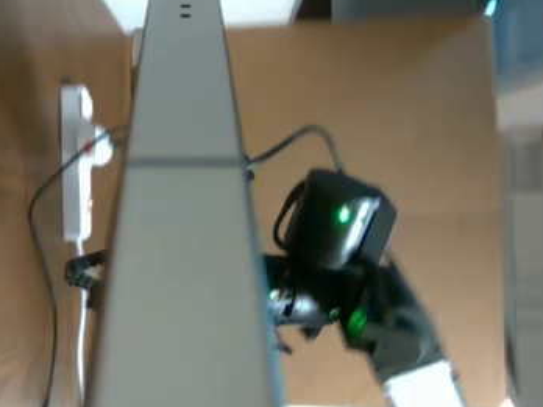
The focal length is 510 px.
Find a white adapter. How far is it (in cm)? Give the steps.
Location: (78, 133)
Opposite edges: (86, 89), (86, 237)
Span in pixels = 237 − 89 = 148 px
True span ≈ 21.3 cm
Distance from the camera = focal length × true span ÷ span in pixels = 510 × 21.3 ÷ 148 = 73.4 cm
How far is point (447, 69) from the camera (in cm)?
106.5
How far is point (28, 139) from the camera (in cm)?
59.1
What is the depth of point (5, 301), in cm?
51.4
